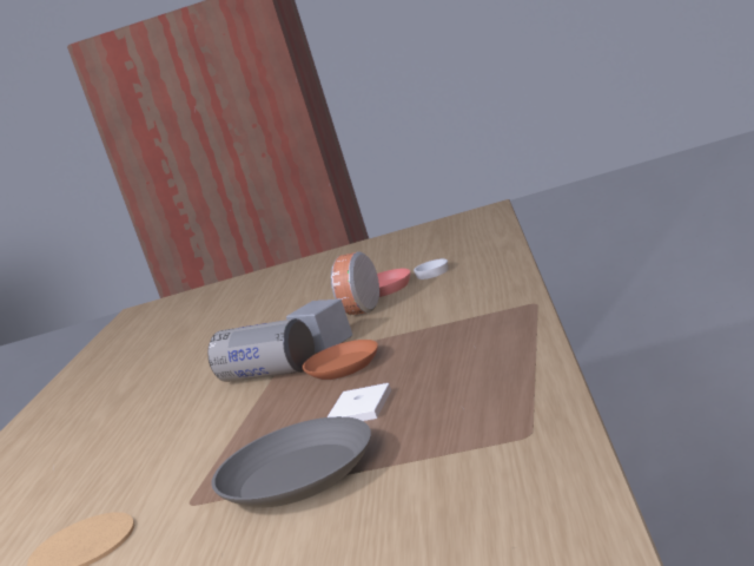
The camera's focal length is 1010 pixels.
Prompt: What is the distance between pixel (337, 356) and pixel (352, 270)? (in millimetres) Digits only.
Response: 166

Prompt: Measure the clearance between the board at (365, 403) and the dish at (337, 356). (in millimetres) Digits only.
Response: 63

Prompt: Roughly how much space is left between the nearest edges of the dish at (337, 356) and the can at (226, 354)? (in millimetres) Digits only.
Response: 6

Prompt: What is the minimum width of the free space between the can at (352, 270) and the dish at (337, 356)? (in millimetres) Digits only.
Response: 129

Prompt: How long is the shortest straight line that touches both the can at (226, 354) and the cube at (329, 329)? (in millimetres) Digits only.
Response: 17

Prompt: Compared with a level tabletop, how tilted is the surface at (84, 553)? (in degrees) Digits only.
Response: 0

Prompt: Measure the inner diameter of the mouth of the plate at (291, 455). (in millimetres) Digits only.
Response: 149

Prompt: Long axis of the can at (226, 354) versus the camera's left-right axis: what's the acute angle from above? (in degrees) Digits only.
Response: 25

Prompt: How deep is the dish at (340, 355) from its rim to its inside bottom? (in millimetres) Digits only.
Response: 12

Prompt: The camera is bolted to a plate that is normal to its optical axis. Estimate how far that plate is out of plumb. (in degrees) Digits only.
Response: 14

